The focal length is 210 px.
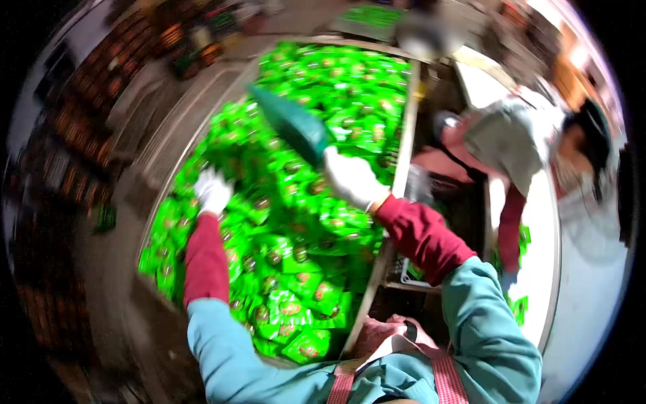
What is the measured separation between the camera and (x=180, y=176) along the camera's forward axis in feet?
1.838

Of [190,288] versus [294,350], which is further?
[294,350]

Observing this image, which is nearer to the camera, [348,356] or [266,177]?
[348,356]

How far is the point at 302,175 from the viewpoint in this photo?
0.599m

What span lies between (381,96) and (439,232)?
1.546ft

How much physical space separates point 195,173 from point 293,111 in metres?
0.387

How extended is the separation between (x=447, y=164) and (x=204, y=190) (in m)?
0.839

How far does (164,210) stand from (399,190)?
691 millimetres

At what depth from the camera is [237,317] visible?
412 millimetres

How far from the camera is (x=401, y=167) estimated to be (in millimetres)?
476

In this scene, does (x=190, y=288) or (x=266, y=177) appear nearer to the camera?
(x=190, y=288)

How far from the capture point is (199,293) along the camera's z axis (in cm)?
29.9

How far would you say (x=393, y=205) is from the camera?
0.319 metres

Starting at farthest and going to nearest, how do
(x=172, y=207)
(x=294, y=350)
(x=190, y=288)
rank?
1. (x=172, y=207)
2. (x=294, y=350)
3. (x=190, y=288)

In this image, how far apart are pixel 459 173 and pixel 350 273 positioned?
582mm

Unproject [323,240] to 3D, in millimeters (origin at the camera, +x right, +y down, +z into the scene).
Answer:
(13, 102, 461)

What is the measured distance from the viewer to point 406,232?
1.007 ft

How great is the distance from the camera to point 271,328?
0.376 metres

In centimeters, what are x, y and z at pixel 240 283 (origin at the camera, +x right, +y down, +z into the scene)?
(-18.7, 21.1, 44.2)

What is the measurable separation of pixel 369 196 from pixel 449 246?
0.534ft

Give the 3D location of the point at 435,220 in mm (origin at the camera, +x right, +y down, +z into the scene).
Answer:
(195, 40, 301)

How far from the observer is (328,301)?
410 mm

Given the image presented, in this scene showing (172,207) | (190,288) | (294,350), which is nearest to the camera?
(190,288)
